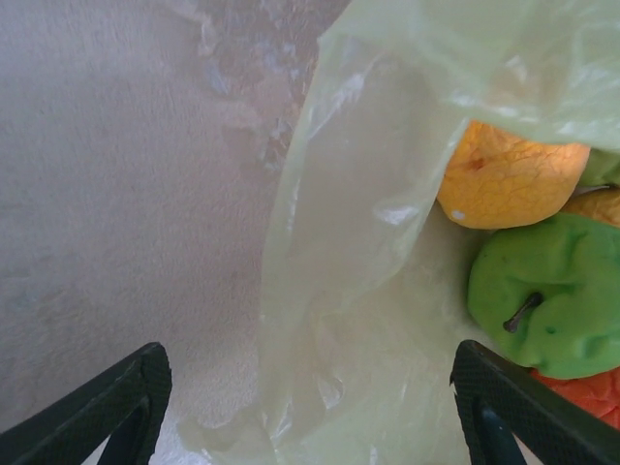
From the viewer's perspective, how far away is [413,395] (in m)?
0.166

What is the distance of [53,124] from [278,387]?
0.359ft

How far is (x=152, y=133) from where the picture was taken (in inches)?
4.69

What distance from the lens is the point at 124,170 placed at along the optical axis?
0.114 metres

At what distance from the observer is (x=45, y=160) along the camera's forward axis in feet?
0.341

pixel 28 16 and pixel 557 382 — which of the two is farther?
pixel 557 382

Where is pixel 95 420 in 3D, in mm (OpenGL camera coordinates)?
(-38, -35, -68)

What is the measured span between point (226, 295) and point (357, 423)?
76mm

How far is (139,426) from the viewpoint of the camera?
85 mm

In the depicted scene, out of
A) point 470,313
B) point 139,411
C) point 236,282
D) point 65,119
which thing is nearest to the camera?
point 139,411

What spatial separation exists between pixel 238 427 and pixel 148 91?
0.114 metres

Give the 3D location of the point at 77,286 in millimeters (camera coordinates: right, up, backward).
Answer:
(-65, -16, -106)

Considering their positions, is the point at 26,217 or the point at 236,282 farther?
the point at 236,282

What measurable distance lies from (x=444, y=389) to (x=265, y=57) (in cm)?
16.5

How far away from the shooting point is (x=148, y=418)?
87mm

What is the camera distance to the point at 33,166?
0.103m

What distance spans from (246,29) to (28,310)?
11.6 centimetres

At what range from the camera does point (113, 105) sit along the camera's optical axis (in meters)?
0.114

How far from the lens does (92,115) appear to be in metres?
0.111

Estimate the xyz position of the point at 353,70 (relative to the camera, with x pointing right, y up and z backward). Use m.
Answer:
(0.020, 0.067, -0.158)

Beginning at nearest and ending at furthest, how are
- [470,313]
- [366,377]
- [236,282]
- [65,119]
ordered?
[65,119], [236,282], [366,377], [470,313]

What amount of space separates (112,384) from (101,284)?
1.71 inches
